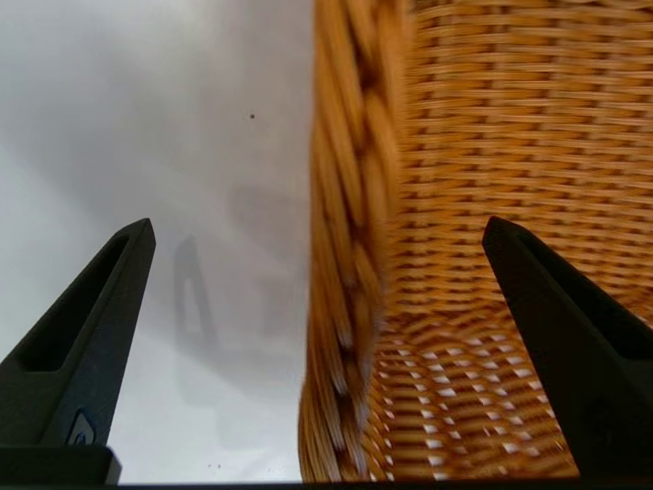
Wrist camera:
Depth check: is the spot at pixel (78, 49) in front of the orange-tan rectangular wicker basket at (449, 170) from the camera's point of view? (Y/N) Y
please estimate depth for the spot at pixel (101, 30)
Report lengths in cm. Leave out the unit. 12.5
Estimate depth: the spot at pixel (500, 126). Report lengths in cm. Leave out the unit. 16.6
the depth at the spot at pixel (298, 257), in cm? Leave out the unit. 17.4
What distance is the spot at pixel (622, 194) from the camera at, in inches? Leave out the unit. 7.3
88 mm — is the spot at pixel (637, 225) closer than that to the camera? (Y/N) N
